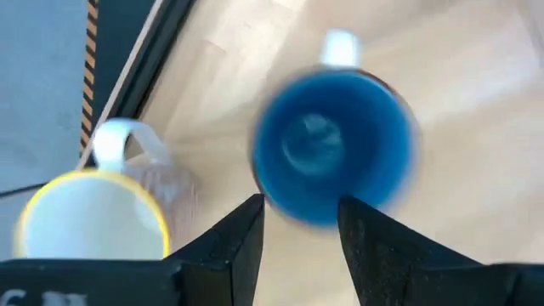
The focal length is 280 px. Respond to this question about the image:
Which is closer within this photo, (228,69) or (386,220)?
(386,220)

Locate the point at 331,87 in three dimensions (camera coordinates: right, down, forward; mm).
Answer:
(33, -39, 158)

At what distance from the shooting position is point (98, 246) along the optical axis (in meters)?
0.156

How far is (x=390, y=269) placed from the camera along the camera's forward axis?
6.6cm

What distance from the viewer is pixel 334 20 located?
0.285 meters

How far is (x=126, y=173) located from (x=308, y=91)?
11.4 cm

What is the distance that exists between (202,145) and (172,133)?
6.7cm

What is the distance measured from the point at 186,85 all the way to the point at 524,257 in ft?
1.360

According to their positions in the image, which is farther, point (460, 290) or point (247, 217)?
point (247, 217)

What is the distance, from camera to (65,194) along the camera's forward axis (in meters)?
0.155

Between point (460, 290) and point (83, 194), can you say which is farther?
point (83, 194)

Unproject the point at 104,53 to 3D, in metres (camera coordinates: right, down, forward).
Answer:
(-0.184, -0.111, 0.296)

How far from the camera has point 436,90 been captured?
25.1 centimetres

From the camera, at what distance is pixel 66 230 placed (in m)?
0.157

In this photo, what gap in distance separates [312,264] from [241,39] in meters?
0.243

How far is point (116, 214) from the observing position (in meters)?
0.154

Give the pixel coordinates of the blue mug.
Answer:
[333,144]

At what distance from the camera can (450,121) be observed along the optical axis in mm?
251
